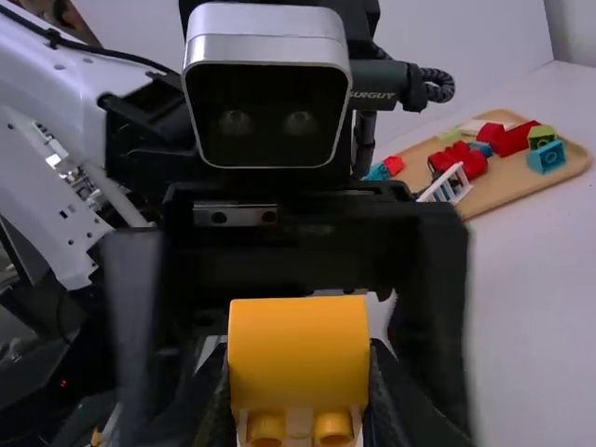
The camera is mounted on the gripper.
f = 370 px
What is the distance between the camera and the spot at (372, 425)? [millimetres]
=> 83
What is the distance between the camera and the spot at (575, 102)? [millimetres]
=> 554
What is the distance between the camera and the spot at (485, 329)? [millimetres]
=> 328
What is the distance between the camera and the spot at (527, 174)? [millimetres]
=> 470
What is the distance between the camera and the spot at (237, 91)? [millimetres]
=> 94
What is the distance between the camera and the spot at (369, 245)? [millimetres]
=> 142
